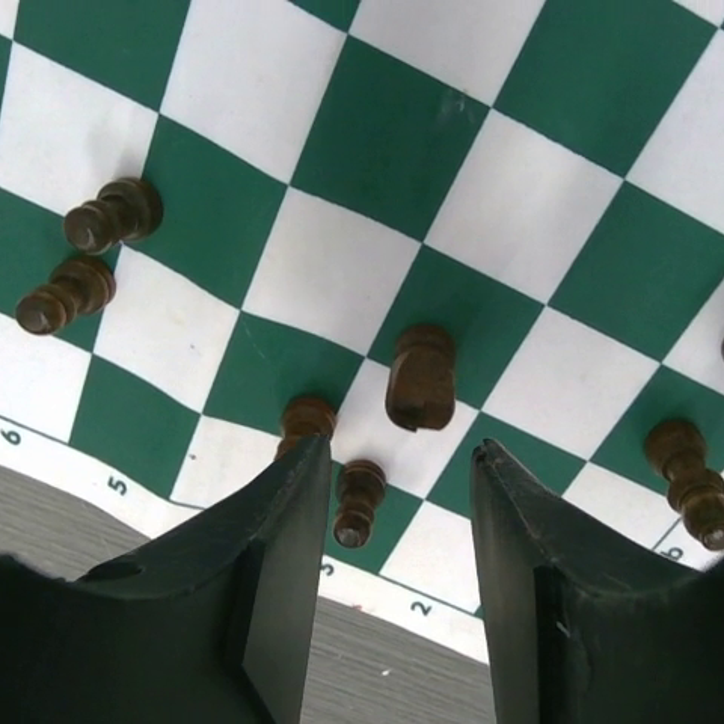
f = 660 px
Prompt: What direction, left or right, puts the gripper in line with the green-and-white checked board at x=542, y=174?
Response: Right

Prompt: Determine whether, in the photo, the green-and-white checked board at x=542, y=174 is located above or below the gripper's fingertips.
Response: Above

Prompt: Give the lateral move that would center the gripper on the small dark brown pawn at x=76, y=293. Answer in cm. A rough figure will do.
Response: Left: 8 cm

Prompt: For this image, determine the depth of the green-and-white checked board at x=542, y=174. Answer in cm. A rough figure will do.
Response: 16 cm

